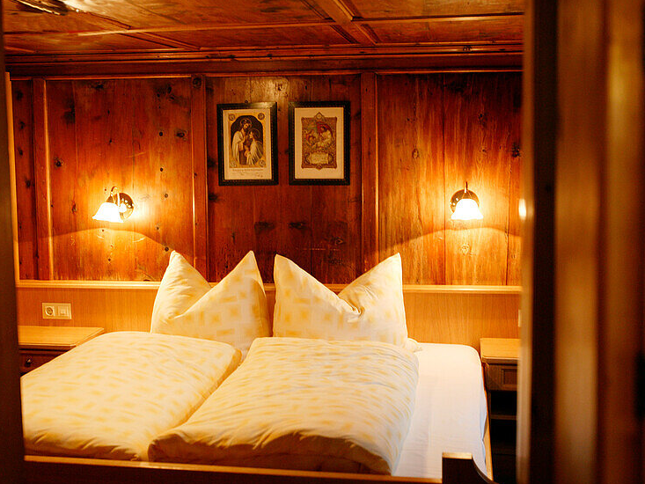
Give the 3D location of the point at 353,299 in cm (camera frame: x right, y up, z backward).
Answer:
(17, -33, -392)

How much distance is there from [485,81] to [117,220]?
2422 mm

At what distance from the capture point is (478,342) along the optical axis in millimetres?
4213

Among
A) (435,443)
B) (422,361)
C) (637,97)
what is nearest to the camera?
(637,97)

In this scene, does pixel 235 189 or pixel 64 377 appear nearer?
pixel 64 377

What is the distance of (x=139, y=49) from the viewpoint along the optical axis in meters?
3.76

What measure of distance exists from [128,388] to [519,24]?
2.41 m

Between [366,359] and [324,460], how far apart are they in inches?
40.3

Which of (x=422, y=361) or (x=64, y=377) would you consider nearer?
(x=64, y=377)

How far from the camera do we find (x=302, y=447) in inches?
88.9

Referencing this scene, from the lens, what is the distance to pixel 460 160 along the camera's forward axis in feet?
13.6

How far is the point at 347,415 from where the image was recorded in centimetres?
246

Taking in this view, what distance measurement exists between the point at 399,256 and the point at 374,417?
5.90 ft

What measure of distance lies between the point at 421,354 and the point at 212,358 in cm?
124

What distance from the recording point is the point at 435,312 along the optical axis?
13.8 feet

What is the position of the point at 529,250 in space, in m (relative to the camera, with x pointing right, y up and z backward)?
(0.32, -0.01, -1.10)

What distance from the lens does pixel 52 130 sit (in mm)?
4310

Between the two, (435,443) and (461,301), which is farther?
(461,301)

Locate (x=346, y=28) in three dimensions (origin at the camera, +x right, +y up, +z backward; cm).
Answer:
(11, 100, -316)

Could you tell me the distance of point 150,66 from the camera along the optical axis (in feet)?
13.6

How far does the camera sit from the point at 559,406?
3.46ft

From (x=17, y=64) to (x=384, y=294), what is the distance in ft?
9.01

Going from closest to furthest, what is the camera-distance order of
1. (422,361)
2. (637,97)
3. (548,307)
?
(637,97) → (548,307) → (422,361)
